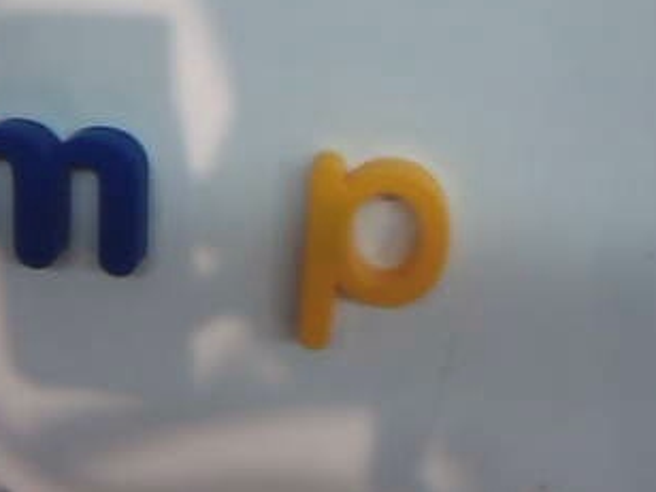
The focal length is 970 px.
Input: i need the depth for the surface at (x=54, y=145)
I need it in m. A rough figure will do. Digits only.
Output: 0.15
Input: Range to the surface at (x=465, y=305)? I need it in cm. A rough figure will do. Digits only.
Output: 16
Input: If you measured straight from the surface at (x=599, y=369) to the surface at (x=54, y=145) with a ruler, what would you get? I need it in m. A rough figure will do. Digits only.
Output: 0.10
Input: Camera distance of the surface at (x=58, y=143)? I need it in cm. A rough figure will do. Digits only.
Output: 15
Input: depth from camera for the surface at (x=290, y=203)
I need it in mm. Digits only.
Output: 157
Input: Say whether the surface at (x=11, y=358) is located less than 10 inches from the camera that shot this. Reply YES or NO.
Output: YES.
